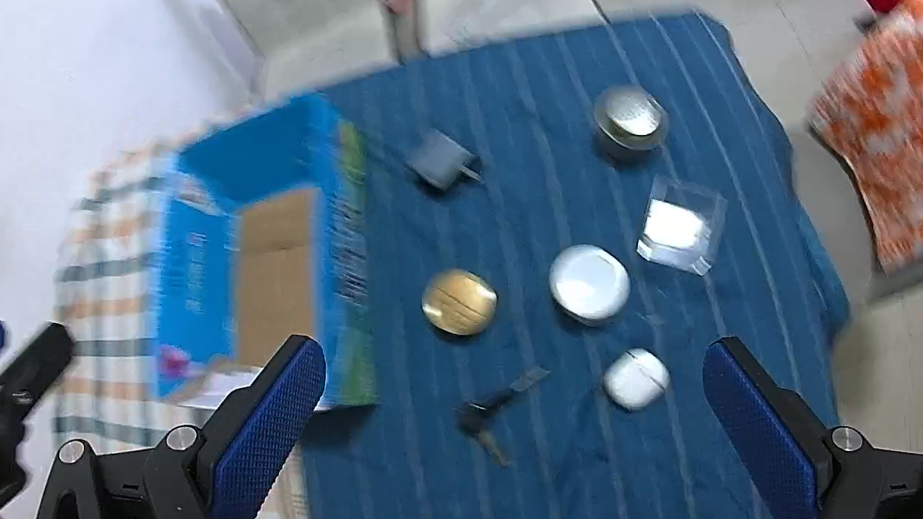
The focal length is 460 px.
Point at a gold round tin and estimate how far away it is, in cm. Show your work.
Pixel: (458, 302)
Opposite edges: (424, 291), (493, 315)
Size in the image = sqrt((493 - 424)^2 + (315 - 291)^2) = 73 px
Physical size: about 7.2 cm
Depth = focal length * physical size / size in the image = 460 * 7.2 / 73 = 45.4 cm
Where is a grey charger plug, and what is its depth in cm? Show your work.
Pixel: (438, 156)
Opposite edges: (416, 147), (468, 181)
Size in the image = sqrt((468 - 416)^2 + (181 - 147)^2) = 62 px
Physical size: about 7.0 cm
Depth = focal length * physical size / size in the image = 460 * 7.0 / 62 = 51.9 cm
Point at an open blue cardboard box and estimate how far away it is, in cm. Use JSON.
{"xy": [264, 254], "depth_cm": 51.5}
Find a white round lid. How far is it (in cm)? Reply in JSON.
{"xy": [588, 284], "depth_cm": 40.7}
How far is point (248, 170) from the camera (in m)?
0.508
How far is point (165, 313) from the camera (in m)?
0.421
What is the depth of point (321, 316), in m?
0.386
